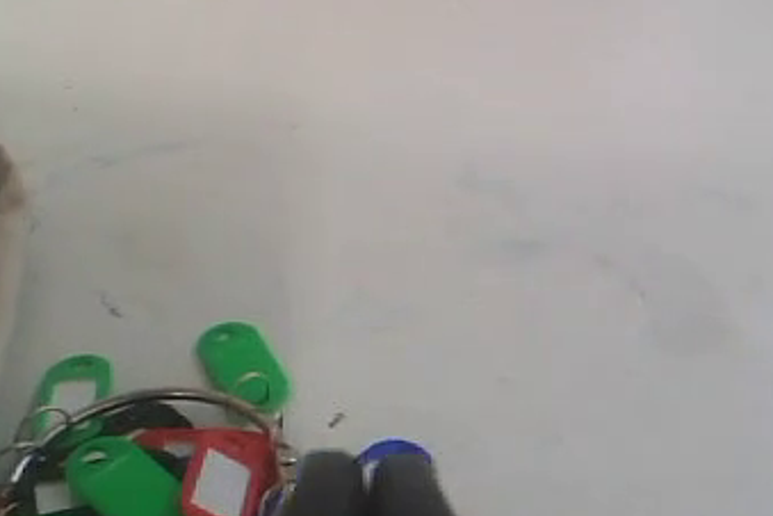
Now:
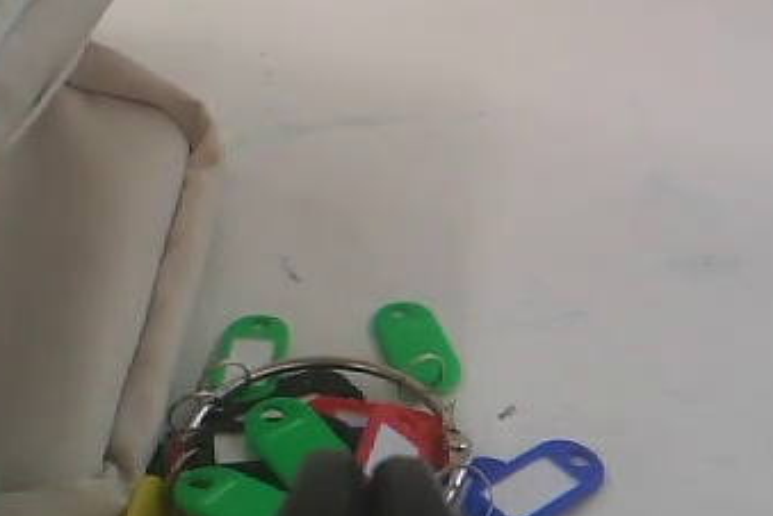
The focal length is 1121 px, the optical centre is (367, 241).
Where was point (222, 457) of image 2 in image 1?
[44, 508]
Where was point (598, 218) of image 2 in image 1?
[411, 215]
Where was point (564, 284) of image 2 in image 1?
[383, 284]
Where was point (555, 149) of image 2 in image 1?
[365, 152]
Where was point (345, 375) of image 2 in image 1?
[171, 405]
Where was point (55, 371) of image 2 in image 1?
out of view
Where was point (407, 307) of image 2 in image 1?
[231, 328]
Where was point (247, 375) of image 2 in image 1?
[68, 419]
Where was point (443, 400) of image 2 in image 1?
[271, 417]
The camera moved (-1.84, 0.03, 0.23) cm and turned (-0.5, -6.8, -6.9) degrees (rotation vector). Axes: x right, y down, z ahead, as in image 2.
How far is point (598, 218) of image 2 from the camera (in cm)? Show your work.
Match in image 1: (411, 215)
Lens distortion: small
Corrected for the turn = (411, 215) rotated by (0.5, 6.8, 6.9) degrees = (549, 218)
Parallax in x = 549 - 598 = -49 px
Pixels from centre = 549 - 367 = 182 px
Depth = (focal length * move right - pixels from centre * move ahead) / parallax = (1121 * (-1.84) - 182 * 0.23) / (-49) = (-2062.64 - 41.86) / (-49) = -2104.5 / (-49) = 42.9 cm
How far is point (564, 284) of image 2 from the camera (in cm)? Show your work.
Match in image 1: (383, 284)
Lens distortion: small
Corrected for the turn = (383, 284) rotated by (0.5, 6.8, 6.9) degrees = (512, 284)
Parallax in x = 512 - 564 = -52 px
Pixels from centre = 512 - 367 = 145 px
Depth = (focal length * move right - pixels from centre * move ahead) / parallax = (1121 * (-1.84) - 145 * 0.23) / (-52) = (-2062.64 - 33.35) / (-52) = -2095.99 / (-52) = 40.3 cm
